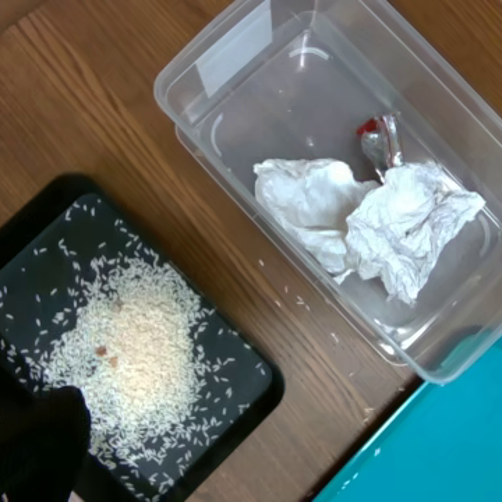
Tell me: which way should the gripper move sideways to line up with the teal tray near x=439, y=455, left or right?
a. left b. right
b. right
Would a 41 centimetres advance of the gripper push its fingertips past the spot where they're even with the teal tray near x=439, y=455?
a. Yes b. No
a. Yes
